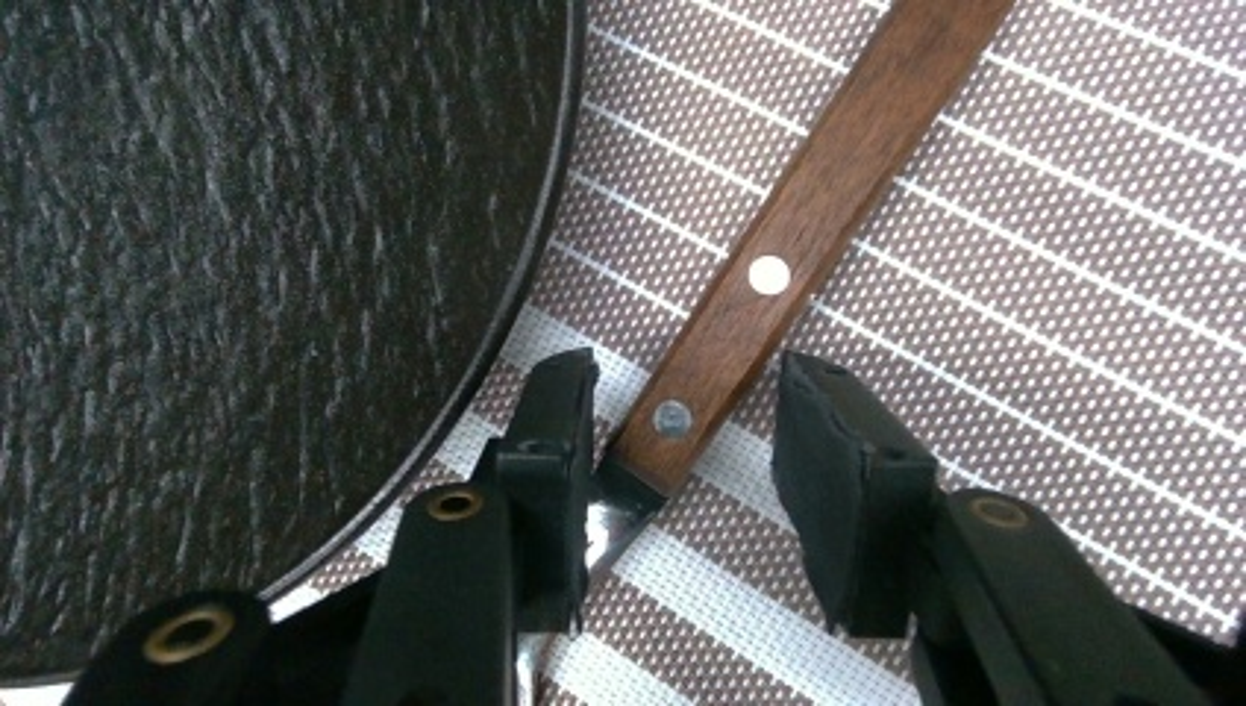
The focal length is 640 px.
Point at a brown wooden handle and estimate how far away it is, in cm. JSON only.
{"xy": [824, 189], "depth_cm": 8.6}
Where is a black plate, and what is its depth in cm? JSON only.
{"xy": [248, 251], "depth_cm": 11.8}
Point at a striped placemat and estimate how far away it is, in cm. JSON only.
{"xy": [1027, 366], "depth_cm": 10.7}
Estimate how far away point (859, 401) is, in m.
0.078
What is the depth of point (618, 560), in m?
0.115
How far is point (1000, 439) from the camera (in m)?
0.107
